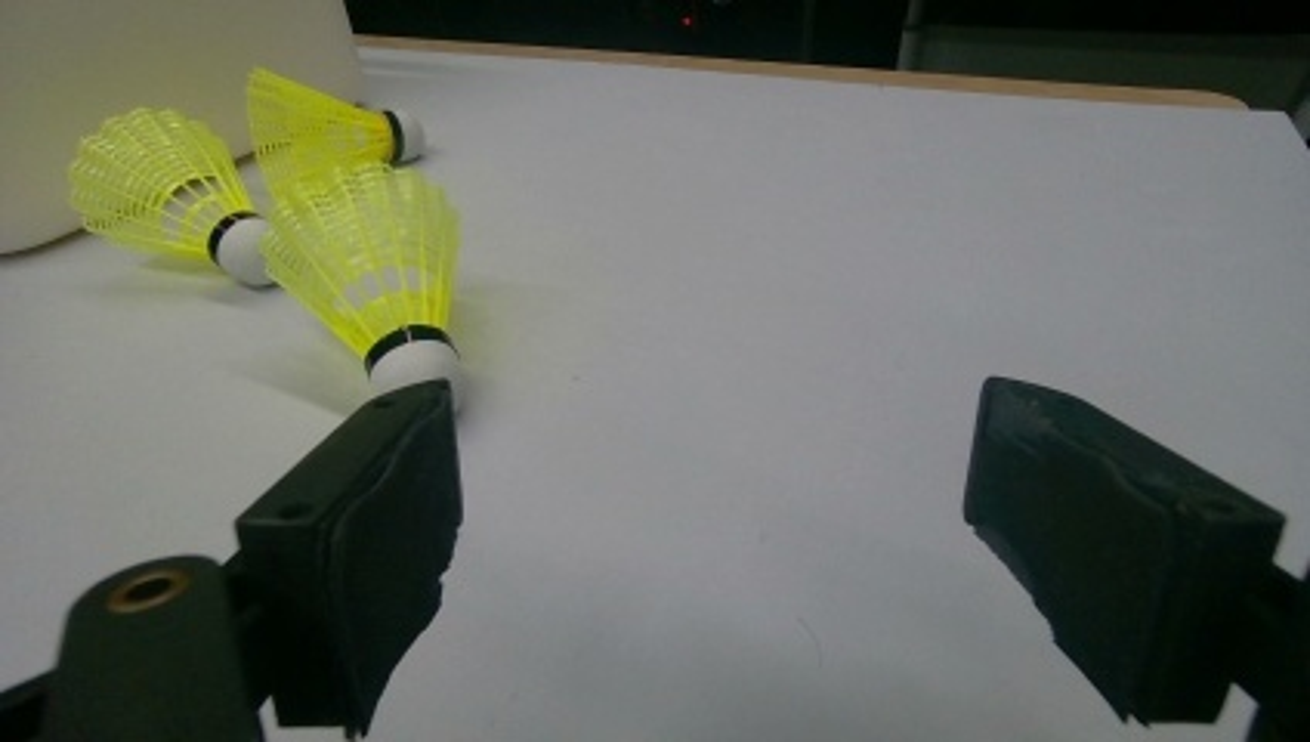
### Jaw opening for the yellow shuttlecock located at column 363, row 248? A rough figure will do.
5 centimetres

